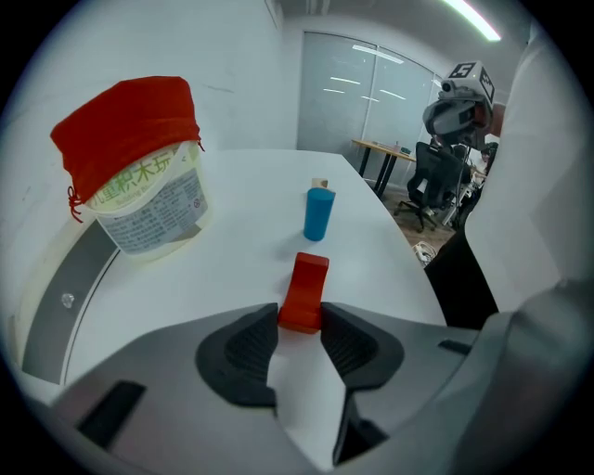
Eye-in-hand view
<question>What's the camera's distance to the white worktop seen at <242, 261>, in meters? Leave out the unit.</question>
<answer>0.146</answer>
<question>What's the camera's distance to the spot at <256, 248>, in meters? Leave out the unit.</question>
<answer>0.161</answer>
<question>What's the camera's distance to the blue cylinder seen at <319, 213>, in meters? Leave out the unit.</question>
<answer>0.145</answer>
<question>What's the camera's distance to the red block seen at <306, 283>, in meters? Leave out the unit.</question>
<answer>0.121</answer>
<question>What's the camera's distance to the spot at <180, 264>, in meters? Leave out the unit.</question>
<answer>0.133</answer>
<question>What's the camera's distance to the spot at <283, 186>, in meters? Leave out the unit.</question>
<answer>0.283</answer>
<question>From where this photo was taken, how far away is the spot at <322, 199>, in meters? Leave out the unit.</question>
<answer>0.134</answer>
